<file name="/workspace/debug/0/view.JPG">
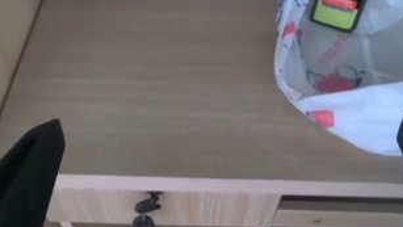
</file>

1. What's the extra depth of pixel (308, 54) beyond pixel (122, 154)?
roughly 9.8 cm
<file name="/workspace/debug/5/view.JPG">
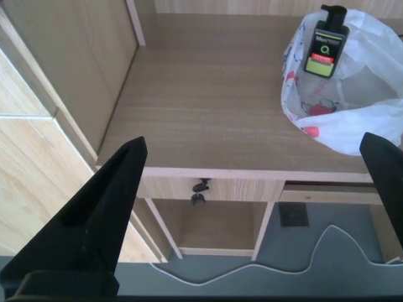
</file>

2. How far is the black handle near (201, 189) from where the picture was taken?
roughly 47.5 cm
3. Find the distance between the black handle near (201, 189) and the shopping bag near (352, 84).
roughly 36.1 cm
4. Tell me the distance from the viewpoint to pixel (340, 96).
roughly 50.9 cm
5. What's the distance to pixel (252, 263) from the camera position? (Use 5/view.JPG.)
roughly 98.7 cm
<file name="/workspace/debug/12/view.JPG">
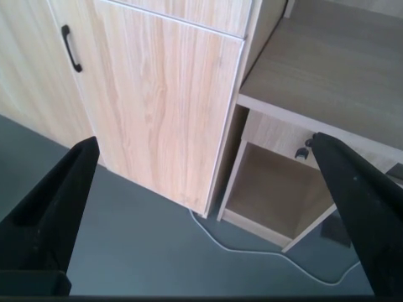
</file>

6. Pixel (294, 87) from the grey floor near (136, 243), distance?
roughly 78.7 cm
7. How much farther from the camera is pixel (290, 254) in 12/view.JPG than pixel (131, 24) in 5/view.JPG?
46.4 cm
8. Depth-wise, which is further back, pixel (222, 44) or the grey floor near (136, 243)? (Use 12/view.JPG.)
the grey floor near (136, 243)
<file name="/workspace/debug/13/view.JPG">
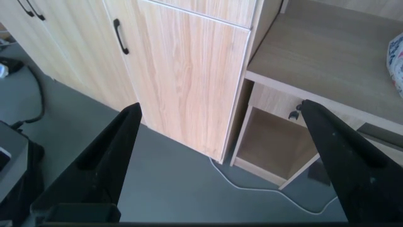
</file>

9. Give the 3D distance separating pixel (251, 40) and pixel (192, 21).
roughly 14.9 cm
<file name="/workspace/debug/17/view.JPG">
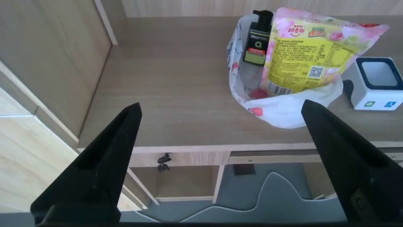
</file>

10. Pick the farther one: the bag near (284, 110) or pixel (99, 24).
pixel (99, 24)
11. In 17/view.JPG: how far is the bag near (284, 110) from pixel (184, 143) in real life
roughly 19.8 cm
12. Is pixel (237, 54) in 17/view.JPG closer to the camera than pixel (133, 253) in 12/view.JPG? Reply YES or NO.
YES
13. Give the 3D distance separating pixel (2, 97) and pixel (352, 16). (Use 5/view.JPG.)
roughly 58.4 cm
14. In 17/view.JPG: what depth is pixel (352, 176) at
roughly 8.6 cm
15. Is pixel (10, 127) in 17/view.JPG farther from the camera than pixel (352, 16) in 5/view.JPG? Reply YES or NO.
NO
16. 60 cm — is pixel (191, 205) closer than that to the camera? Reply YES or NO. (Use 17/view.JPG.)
NO
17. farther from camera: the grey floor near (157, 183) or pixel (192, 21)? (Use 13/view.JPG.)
the grey floor near (157, 183)
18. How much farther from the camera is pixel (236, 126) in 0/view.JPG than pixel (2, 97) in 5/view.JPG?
11.9 cm
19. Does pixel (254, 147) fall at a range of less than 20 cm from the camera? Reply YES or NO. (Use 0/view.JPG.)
NO
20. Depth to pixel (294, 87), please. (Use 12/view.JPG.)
roughly 56.7 cm
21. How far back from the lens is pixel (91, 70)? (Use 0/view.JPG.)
roughly 51.7 cm
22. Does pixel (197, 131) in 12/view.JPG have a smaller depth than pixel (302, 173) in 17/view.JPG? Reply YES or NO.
YES
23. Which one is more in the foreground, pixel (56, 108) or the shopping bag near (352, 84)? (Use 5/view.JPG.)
pixel (56, 108)
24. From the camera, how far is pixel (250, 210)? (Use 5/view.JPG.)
roughly 96.6 cm
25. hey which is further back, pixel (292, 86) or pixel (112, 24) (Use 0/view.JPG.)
pixel (112, 24)
